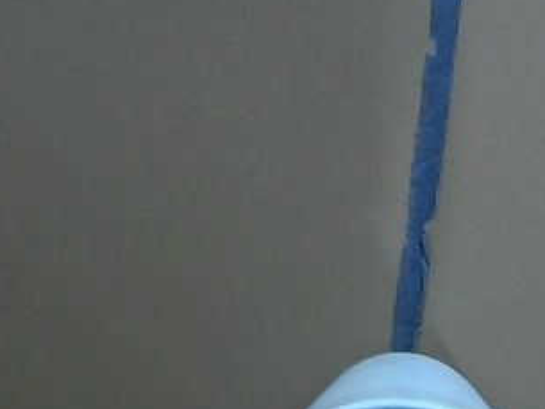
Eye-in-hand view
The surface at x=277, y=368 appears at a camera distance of 0.274 metres.
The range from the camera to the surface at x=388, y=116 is 0.266 metres.
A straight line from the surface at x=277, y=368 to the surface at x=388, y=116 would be 0.090 metres long.
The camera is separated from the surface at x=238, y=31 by 0.271 metres.
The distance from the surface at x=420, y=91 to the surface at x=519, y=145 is 0.036 metres.
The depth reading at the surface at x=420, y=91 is 0.265 metres.
